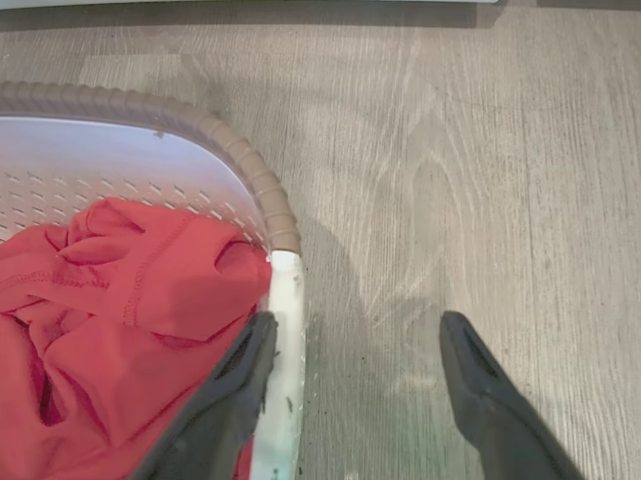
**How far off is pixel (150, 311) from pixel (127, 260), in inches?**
1.1in

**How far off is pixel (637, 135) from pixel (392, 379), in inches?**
10.2in

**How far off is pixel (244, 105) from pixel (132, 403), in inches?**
9.2in

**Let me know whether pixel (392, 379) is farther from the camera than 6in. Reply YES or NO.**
YES

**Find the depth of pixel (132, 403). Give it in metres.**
0.203m

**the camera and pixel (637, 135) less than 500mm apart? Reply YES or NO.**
YES

